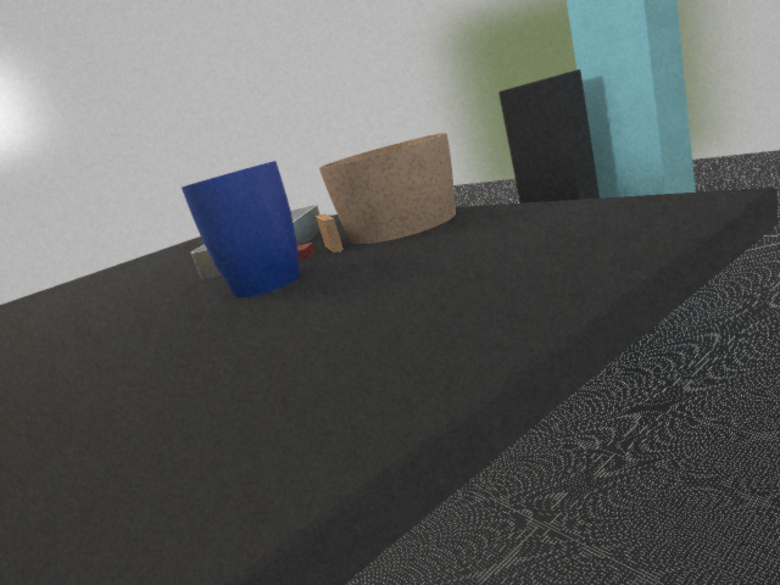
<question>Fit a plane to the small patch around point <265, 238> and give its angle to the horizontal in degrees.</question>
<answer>84°.</answer>
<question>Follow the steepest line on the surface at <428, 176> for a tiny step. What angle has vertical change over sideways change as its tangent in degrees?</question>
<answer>84°.</answer>
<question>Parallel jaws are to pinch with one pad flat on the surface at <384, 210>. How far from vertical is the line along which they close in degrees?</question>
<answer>82°.</answer>
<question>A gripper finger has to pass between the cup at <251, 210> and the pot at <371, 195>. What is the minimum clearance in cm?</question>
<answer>7cm.</answer>
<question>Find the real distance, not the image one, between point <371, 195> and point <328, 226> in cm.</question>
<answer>6cm.</answer>
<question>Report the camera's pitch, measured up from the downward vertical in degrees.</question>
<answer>73°.</answer>
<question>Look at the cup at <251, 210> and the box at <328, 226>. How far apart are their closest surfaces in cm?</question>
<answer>5cm.</answer>
